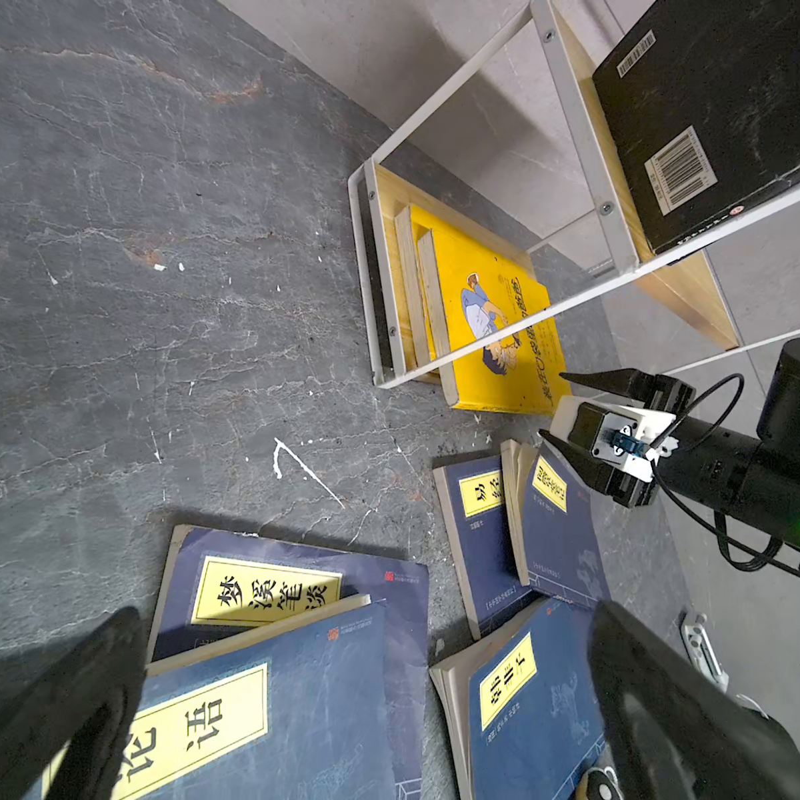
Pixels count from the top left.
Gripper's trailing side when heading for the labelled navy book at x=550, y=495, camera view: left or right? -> Left.
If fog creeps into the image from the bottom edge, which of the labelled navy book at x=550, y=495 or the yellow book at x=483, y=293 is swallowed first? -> The labelled navy book.
